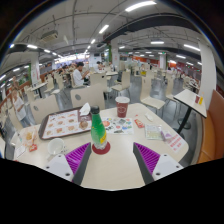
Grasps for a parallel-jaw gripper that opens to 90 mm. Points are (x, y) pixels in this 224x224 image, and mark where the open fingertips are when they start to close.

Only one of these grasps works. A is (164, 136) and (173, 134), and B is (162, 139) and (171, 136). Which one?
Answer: B

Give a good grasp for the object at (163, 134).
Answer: [[162, 140], [173, 138]]

